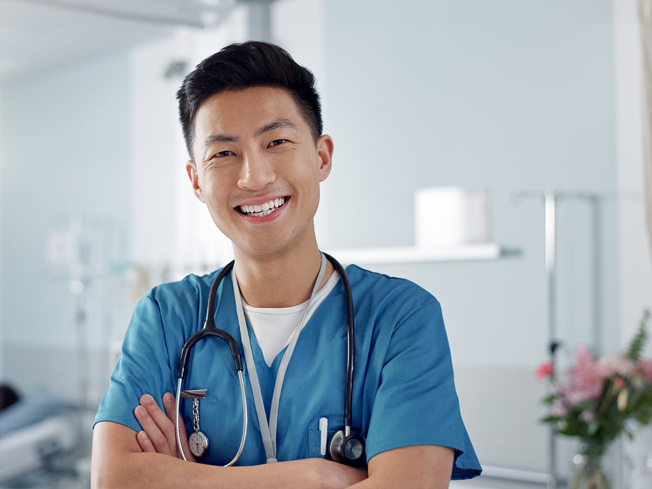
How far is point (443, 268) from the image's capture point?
2953mm

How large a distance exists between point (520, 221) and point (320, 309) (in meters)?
1.74

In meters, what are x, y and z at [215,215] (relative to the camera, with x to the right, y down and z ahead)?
(-0.15, -0.04, 1.10)

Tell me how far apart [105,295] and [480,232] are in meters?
2.24

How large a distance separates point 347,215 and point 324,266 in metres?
2.16

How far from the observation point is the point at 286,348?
3.68ft

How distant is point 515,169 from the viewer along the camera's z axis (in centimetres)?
274

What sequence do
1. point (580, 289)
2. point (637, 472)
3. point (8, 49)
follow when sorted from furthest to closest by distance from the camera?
point (8, 49) > point (580, 289) > point (637, 472)

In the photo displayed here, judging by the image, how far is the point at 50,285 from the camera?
175 inches

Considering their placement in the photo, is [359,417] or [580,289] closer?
[359,417]

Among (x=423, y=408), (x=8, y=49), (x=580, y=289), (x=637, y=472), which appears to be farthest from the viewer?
(x=8, y=49)

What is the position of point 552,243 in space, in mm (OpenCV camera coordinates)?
(746, -5, 2559)

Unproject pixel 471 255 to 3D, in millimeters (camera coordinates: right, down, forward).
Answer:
(519, 38, 2798)

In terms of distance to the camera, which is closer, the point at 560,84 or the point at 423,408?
the point at 423,408

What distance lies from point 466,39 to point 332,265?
1.95 m

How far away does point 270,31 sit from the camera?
369 cm

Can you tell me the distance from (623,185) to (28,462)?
10.0 feet

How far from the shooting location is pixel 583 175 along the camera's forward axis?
2.56 m

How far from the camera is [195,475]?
1.02 meters

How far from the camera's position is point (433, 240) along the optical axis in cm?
292

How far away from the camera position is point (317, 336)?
1115 millimetres

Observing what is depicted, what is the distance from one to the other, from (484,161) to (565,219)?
0.39m
